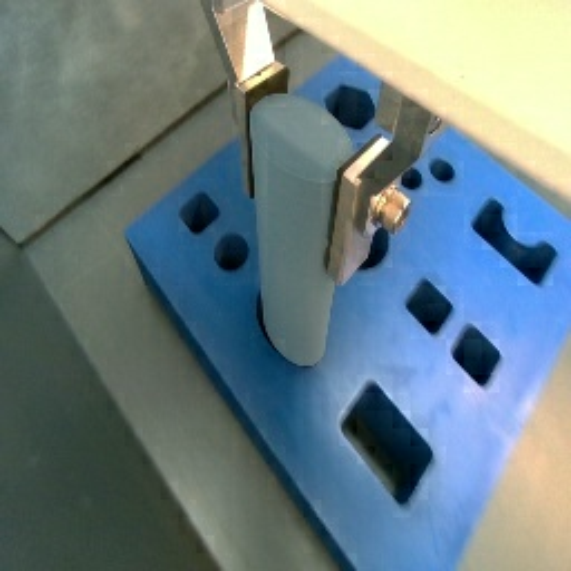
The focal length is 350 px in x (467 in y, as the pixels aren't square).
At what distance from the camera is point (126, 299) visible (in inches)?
10.32

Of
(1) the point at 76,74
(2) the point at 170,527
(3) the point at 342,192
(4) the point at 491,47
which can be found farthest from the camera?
(1) the point at 76,74

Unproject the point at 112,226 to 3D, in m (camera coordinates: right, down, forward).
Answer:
(-0.138, -0.038, 0.289)

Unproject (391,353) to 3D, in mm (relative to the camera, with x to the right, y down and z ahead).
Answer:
(64, 28, 199)

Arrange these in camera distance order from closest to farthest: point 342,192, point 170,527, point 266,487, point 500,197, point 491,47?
1. point 491,47
2. point 342,192
3. point 170,527
4. point 266,487
5. point 500,197

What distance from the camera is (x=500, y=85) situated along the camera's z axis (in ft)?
0.198

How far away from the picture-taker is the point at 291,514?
20.8 centimetres

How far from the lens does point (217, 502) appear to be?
20.9 cm

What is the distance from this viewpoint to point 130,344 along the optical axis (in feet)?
0.814

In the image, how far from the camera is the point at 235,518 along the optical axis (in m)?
0.206

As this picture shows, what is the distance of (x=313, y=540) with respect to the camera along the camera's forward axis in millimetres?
202

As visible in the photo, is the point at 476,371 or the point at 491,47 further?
the point at 476,371

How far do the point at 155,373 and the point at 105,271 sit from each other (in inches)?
3.17

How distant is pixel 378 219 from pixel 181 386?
0.173 m

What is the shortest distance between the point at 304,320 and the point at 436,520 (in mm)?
96

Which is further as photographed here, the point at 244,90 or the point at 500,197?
the point at 500,197

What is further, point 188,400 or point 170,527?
point 188,400

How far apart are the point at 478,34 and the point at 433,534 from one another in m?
0.162

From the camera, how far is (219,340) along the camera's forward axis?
7.82 inches

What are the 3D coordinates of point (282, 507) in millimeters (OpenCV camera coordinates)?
(2, 99, 209)

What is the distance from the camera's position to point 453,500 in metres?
0.169

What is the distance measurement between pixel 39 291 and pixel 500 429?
0.303 meters

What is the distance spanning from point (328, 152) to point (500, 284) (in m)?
0.165
